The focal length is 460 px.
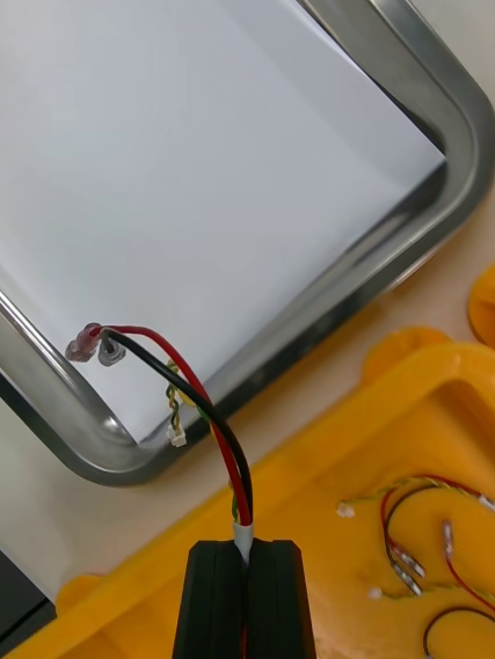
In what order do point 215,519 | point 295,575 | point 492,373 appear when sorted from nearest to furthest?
point 295,575, point 492,373, point 215,519

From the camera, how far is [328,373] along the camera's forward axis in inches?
9.56

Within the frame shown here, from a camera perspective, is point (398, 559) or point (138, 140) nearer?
point (138, 140)

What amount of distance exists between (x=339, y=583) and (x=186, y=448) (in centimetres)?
12.6

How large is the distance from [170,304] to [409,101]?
0.485 ft

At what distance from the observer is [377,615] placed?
0.860 ft

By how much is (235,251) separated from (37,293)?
11.3 cm

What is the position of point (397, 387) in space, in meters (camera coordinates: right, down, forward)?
(0.056, 0.022, 0.171)

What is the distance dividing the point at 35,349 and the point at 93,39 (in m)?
0.162

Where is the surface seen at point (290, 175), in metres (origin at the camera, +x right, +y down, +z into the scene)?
(0.021, -0.075, 0.223)

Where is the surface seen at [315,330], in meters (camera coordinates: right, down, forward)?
(0.030, 0.001, 0.204)

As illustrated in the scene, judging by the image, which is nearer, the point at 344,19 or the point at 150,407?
the point at 344,19

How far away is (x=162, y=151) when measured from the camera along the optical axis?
22.8 centimetres

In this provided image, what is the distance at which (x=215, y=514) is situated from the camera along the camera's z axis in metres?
0.192

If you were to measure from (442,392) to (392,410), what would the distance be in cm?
7.6

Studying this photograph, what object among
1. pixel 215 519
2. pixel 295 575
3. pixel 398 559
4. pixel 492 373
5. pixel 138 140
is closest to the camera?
pixel 295 575

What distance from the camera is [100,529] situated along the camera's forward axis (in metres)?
0.282

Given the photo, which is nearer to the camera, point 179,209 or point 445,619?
point 179,209

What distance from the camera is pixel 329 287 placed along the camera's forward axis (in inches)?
8.56

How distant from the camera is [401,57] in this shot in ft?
0.606

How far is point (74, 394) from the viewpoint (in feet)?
0.836

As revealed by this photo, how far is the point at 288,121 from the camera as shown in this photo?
0.715 ft

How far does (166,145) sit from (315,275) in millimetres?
99
